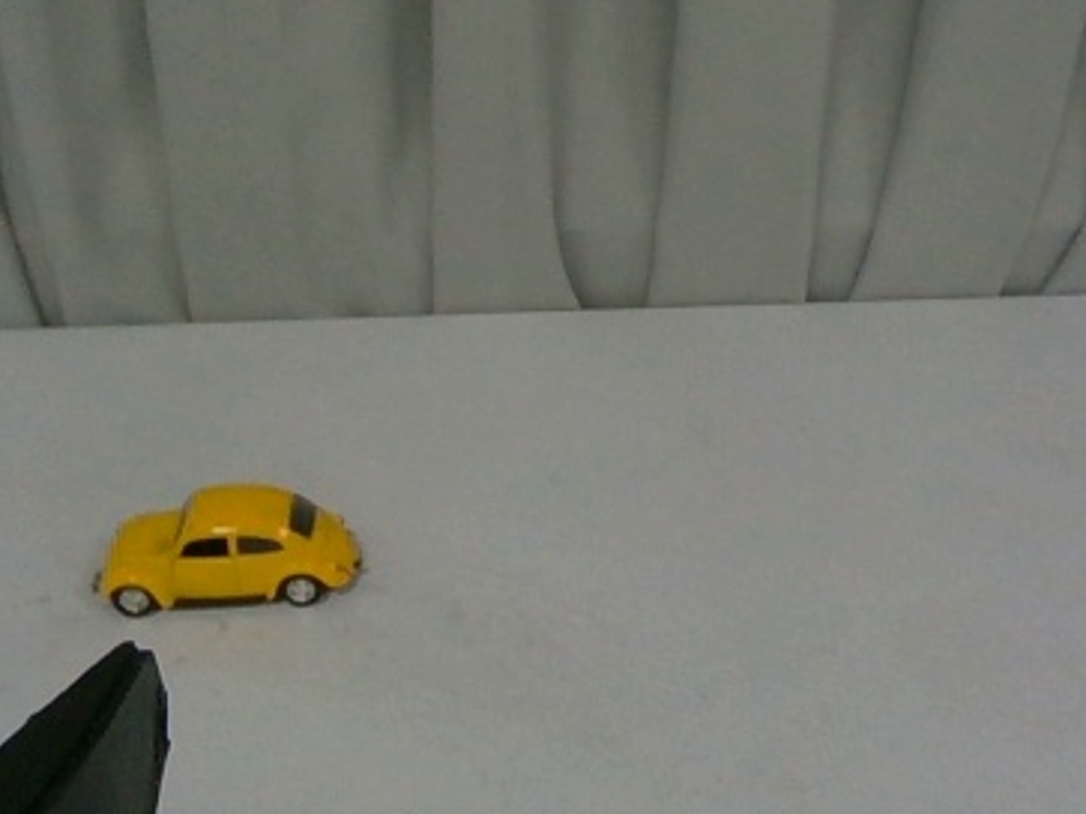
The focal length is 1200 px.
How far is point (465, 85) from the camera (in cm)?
59.1
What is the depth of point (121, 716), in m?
0.091
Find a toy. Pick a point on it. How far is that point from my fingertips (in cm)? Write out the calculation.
Where the fingertips would meet: at (588, 653), depth ≈ 10.0 cm
Toy: at (243, 543), depth ≈ 46.0 cm
Ahead = object depth - fingertip depth = 46.0 - 10.0 = 36.0 cm
Right of the fingertips ≈ -10.5 cm
Down from the fingertips ≈ 3.8 cm
Total distance = √(ahead² + right² + down²) = √(36.0² + (-10.5)² + 3.8²) = 37.7 cm
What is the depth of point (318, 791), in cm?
41.4
